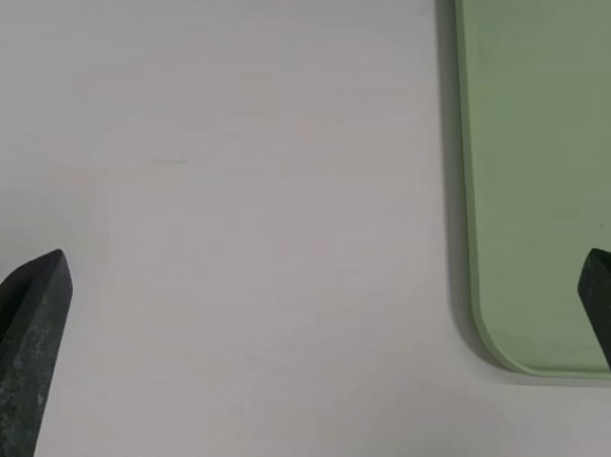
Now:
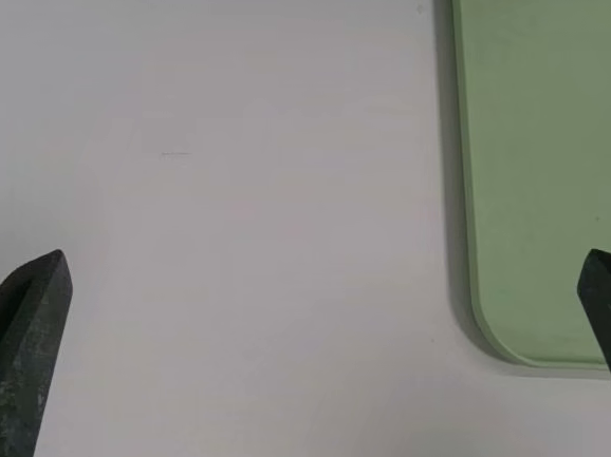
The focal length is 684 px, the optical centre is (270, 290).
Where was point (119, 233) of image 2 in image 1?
[119, 241]
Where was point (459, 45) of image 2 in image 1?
[462, 50]
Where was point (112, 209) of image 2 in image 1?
[111, 217]
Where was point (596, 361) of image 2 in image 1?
[598, 369]
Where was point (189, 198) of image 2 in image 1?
[189, 206]
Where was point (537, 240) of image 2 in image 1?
[539, 247]
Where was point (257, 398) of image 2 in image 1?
[256, 407]
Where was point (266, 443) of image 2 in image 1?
[265, 453]
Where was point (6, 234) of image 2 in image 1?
[5, 242]
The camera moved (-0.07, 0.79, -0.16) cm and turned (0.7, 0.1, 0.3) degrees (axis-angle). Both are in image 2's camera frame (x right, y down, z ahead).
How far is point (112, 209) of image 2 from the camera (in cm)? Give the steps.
Match in image 1: (111, 217)
Lens distortion: small
Without the rotation = (111, 217) rotated by (-0.7, -0.1, -0.3) degrees = (110, 226)
Shift in y = 226 − 209 = 17 px
Pixels from centre = 226 − 290 = -64 px
Depth = (focal length × move down − pixels from centre × move ahead) / shift = (684 × 0.79 − (-64) × (-0.16)) / 17 = (540.36 − 10.24) / 17 = 530.12 / 17 = 31.2 cm
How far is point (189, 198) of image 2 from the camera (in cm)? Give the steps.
Match in image 1: (189, 206)
Lens distortion: small
Without the rotation = (189, 206) rotated by (-0.7, -0.1, -0.3) degrees = (187, 215)
Shift in y = 215 − 198 = 17 px
Pixels from centre = 215 − 290 = -75 px
Depth = (focal length × move down − pixels from centre × move ahead) / shift = (684 × 0.79 − (-75) × (-0.16)) / 17 = (540.36 − 12) / 17 = 528.36 / 17 = 31.1 cm
